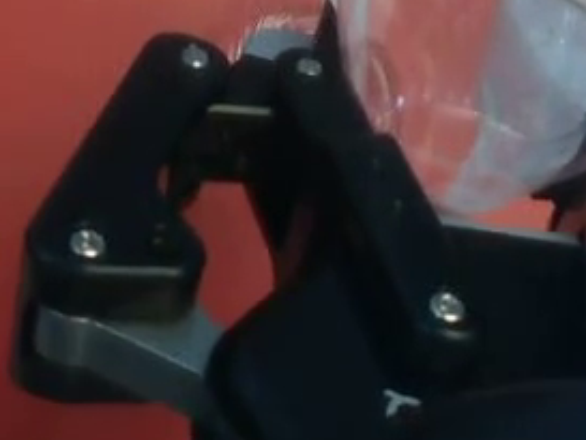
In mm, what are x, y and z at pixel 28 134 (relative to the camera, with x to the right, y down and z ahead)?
(-72, -24, 357)

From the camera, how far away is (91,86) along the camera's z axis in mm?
361

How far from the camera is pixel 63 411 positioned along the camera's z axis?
35.2 cm

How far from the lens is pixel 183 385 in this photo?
0.543ft

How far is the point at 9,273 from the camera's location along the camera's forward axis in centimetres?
35.3

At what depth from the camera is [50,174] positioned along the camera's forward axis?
1.172 feet

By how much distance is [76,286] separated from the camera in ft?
0.53

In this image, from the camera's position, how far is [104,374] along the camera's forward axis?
0.17 metres

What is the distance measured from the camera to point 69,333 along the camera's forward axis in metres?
0.17

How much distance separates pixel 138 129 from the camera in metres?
0.18
